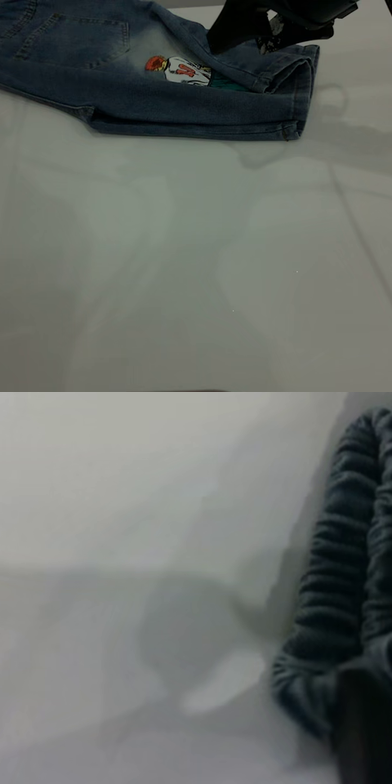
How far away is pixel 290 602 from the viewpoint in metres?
0.162

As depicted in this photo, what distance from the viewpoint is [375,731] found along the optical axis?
0.095 metres

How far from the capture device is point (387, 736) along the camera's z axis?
0.308 ft

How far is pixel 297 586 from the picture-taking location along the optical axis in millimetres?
163
